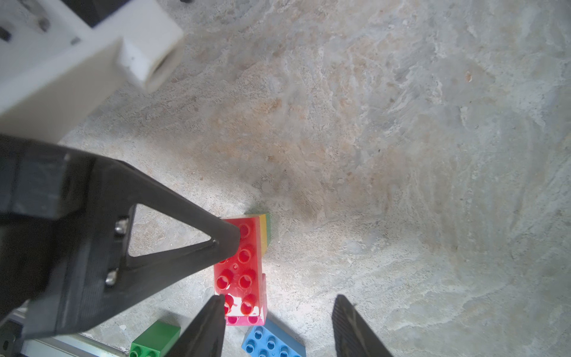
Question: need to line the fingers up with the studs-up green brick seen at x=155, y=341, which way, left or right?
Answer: Left, I think.

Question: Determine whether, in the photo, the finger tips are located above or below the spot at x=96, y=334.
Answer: The finger tips appear above the spot at x=96, y=334 in the photo.

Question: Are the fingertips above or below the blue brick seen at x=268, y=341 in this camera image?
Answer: The fingertips appear above the blue brick seen at x=268, y=341 in the camera image.

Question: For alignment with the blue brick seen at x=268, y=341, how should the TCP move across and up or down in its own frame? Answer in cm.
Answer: The sideways and vertical offset from the gripper's axis to the blue brick seen at x=268, y=341 is 1.0 centimeters to the left and 14.5 centimeters down.

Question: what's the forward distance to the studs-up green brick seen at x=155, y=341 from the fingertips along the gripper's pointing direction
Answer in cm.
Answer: 5.9 centimeters along the approach axis.

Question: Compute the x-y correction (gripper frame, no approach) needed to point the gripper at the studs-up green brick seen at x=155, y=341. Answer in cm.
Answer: Move the gripper 13.1 centimeters to the left and 14.3 centimeters down.

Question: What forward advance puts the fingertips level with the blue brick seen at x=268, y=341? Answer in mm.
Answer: Around 61 millimeters forward.

